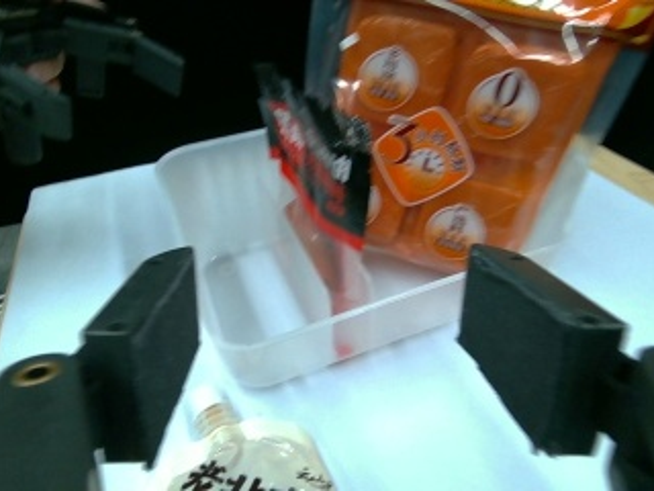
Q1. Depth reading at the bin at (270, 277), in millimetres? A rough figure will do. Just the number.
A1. 322

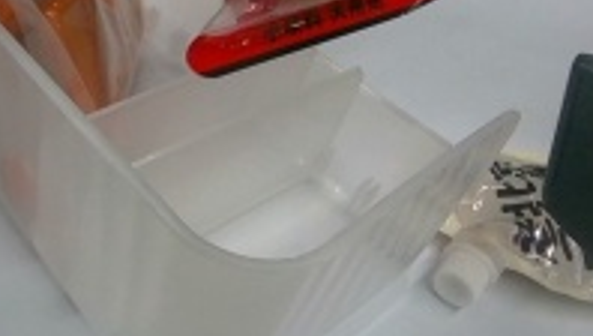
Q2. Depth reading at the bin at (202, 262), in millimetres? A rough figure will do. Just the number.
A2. 139

